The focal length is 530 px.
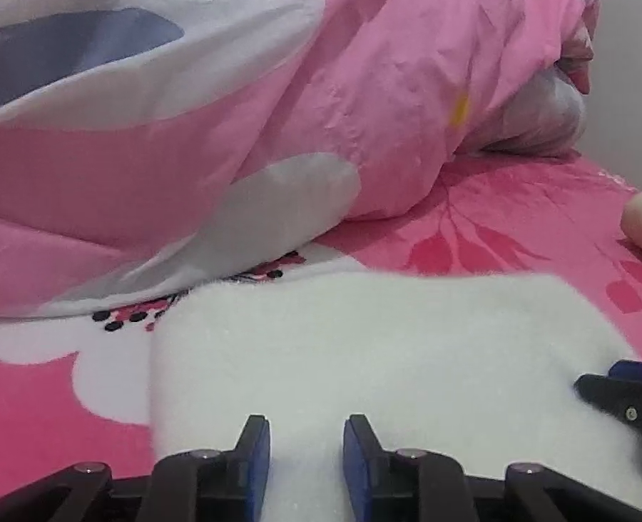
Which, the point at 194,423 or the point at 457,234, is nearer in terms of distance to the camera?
the point at 194,423

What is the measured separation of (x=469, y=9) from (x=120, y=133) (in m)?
0.388

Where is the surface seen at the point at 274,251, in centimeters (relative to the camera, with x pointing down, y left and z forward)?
(-0.6, 3.1, 35.7)

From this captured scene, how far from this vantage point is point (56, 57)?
0.854 feet

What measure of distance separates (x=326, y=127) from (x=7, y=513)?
302 mm

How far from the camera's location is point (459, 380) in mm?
190

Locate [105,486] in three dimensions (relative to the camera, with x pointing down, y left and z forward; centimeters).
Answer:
(4.1, 3.9, 8.5)

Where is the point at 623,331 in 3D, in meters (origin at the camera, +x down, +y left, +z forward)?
(0.047, -0.220, 0.340)

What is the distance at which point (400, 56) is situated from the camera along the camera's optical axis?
394 millimetres

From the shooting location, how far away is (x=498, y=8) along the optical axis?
0.536 m

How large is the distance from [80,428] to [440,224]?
337 millimetres

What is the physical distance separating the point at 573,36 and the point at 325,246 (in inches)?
22.24

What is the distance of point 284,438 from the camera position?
16.2 centimetres

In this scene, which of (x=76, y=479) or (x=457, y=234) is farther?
(x=457, y=234)

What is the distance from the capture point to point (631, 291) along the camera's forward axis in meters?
0.403

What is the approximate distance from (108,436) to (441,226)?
1.084 ft

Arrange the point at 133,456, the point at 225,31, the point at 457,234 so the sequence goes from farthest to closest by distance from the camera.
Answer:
the point at 457,234 → the point at 225,31 → the point at 133,456

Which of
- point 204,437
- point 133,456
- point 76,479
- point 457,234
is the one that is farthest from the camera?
point 457,234

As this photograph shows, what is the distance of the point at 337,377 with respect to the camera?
191 millimetres

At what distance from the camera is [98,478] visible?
3.40 inches

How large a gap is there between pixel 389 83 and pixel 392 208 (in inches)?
4.00

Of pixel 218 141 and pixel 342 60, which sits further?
pixel 342 60

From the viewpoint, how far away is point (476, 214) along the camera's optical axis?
49.0 cm
